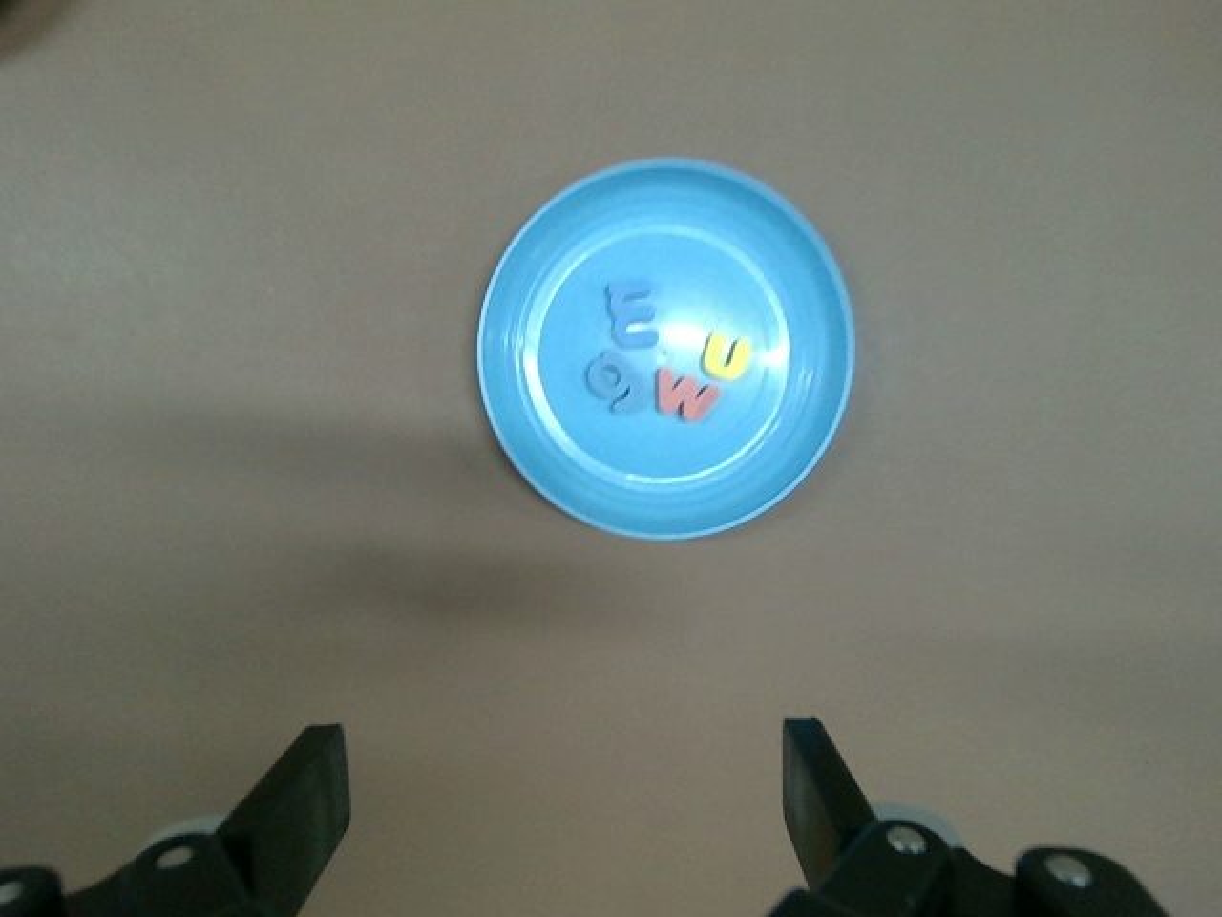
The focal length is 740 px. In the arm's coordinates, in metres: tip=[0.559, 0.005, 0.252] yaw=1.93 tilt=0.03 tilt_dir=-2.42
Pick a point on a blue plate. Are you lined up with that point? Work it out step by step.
Blue plate: pixel (657, 222)
Where the gripper would land: (596, 526)
Offset right in the image: about 0.036 m
Offset up in the image: about 0.165 m
Image right, in the arm's axes = (cos(yaw), sin(yaw)) = (cos(1.93), sin(1.93)) = (-0.352, 0.936)
Image up, in the arm's axes = (-sin(yaw), cos(yaw)) = (-0.936, -0.352)
Move = offset right * image right + offset up * image up = 0.036 * (-0.352, 0.936) + 0.165 * (-0.936, -0.352) = (-0.167, -0.024) m
Target = tip + move = (0.559, 0.005) + (-0.167, -0.024) = (0.392, -0.019) m
Distance to move = sqrt((-0.167)^2 + (-0.024)^2) = 0.169 m
Lined up (within 0.02 m)? 0.169 >= 0.02, so no
